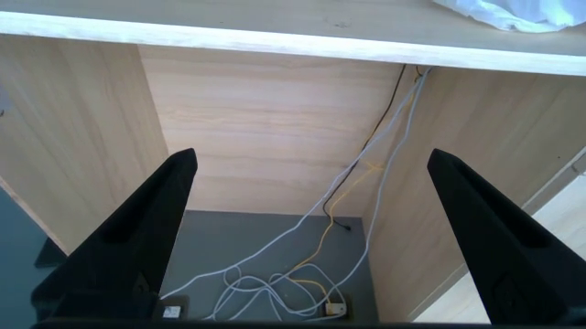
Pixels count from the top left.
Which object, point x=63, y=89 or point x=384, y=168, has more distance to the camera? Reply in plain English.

Of the pair point x=63, y=89 and point x=384, y=168, the one farther out is point x=384, y=168.

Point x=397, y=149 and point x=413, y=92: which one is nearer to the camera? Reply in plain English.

When point x=397, y=149 and point x=413, y=92 are compared by distance to the camera, the closer is point x=413, y=92.

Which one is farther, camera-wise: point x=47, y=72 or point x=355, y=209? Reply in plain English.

Measured from the camera, the farther of point x=47, y=72 and point x=355, y=209 is point x=355, y=209.

